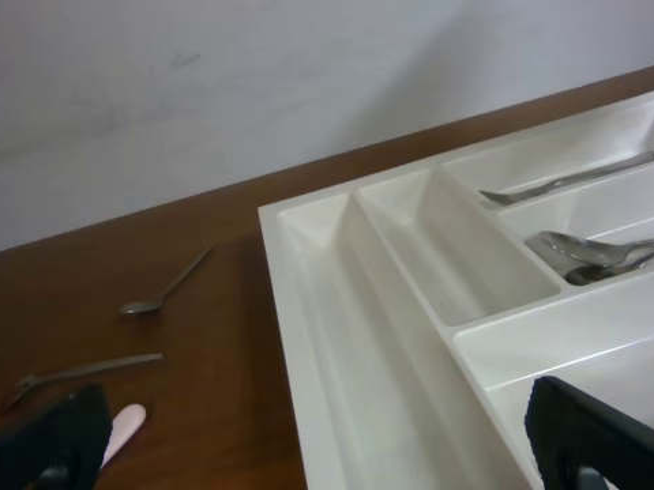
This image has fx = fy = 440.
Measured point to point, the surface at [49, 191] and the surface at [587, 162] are 63.9 cm apart.
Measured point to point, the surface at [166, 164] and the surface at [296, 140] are 17.3 cm apart.
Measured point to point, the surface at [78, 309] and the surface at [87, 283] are 4.6 cm apart.
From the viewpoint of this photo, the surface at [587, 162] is 45.8 cm away.
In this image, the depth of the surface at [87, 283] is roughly 48.1 cm.
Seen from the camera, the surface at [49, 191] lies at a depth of 56.6 cm.
